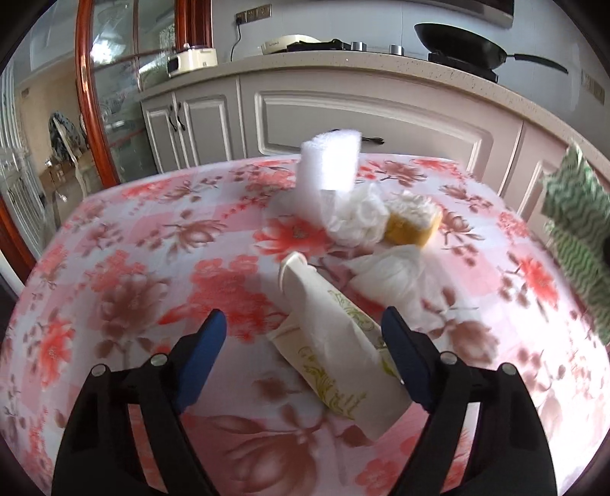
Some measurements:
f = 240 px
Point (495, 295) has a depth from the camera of 16.0 centimeters.
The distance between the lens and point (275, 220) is 23.8 centimeters.
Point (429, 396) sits 6.0 centimeters from the camera.
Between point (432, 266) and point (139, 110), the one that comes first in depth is point (432, 266).
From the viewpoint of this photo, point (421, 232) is 18.3 centimeters away.
